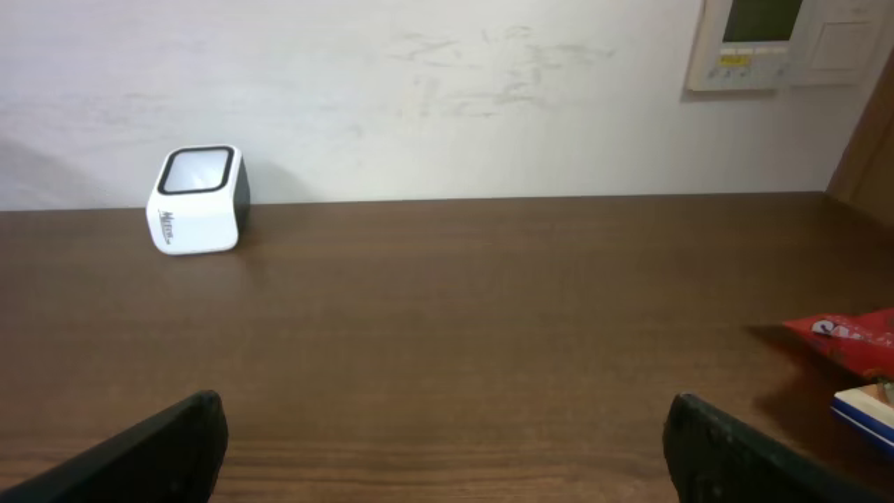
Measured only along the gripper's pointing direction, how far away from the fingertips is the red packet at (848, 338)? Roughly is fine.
20 cm

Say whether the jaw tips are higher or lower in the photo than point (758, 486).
higher

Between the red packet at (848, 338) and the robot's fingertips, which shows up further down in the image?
the robot's fingertips

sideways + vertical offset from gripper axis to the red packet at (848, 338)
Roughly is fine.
right: 29 cm / down: 12 cm

